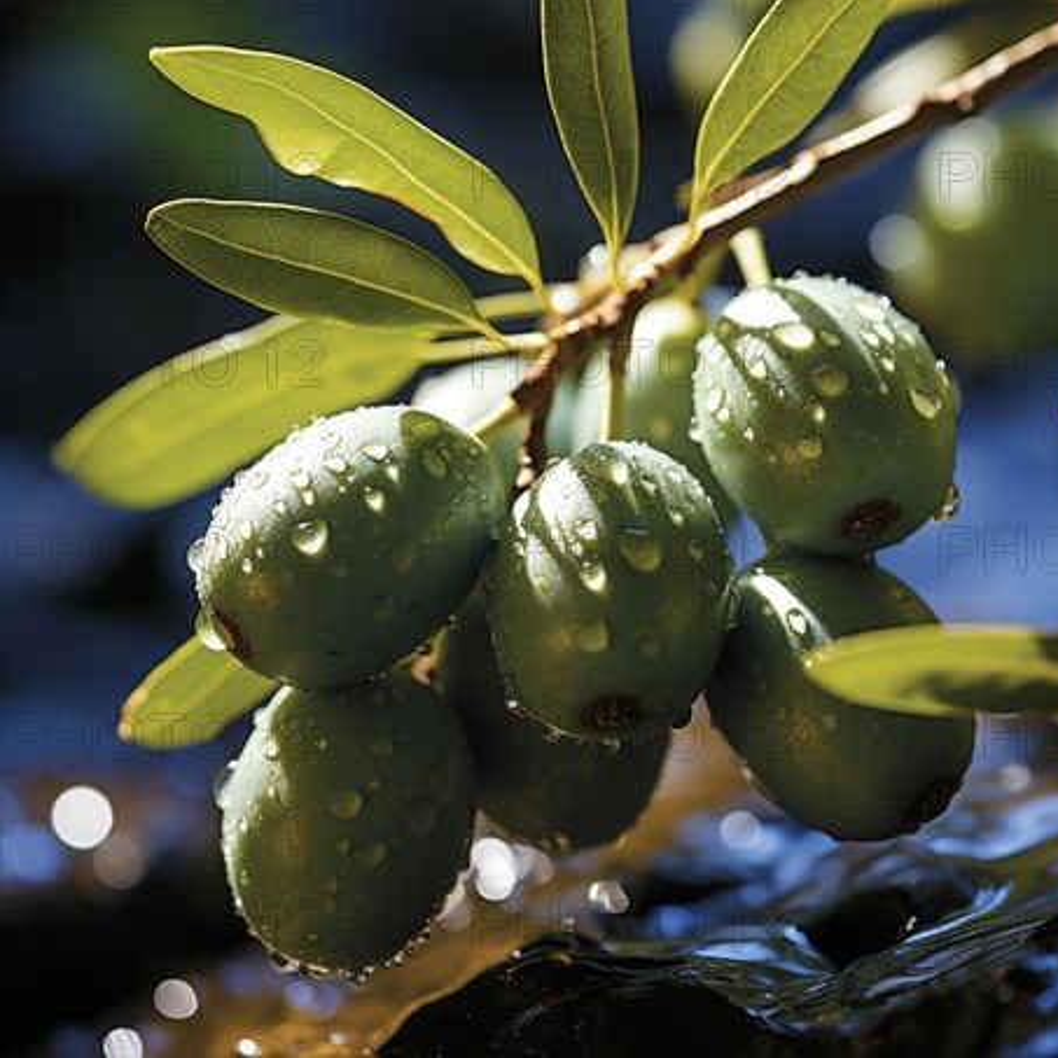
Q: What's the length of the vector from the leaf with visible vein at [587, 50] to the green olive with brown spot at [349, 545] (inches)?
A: 1.7 inches
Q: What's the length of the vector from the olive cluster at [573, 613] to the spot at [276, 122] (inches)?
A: 1.8 inches
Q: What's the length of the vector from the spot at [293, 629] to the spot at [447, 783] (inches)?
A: 0.7 inches
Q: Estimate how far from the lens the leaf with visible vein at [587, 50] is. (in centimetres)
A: 21.6 centimetres
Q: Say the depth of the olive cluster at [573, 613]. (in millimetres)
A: 195 millimetres
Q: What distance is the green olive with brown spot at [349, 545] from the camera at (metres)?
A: 0.198 metres
